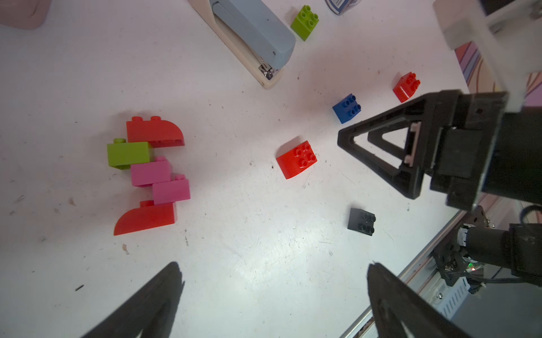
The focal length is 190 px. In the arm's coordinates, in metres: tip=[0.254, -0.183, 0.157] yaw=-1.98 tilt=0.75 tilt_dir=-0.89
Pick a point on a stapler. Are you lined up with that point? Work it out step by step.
Stapler: at (243, 22)
Spot straight below the gripper: (223, 232)
Gap right in the image ≈ 0.004 m
Gap up in the image ≈ 0.220 m
Image right, in the arm's axes = (cos(yaw), sin(yaw)) = (cos(-1.98), sin(-1.98)) = (-0.398, -0.917)
Image up, in the arm's axes = (-sin(yaw), cos(yaw)) = (0.917, -0.398)
Move = gap right × image right + gap up × image up = 0.004 × (-0.398, -0.917) + 0.220 × (0.917, -0.398) = (0.200, -0.091) m
New position = tip + move = (0.254, -0.183) + (0.200, -0.091) = (0.454, -0.274) m
Length of the move = √(0.200² + (-0.091)²) = 0.220 m
Lined up (within 0.02 m)? 0.220 ≥ 0.02, so no
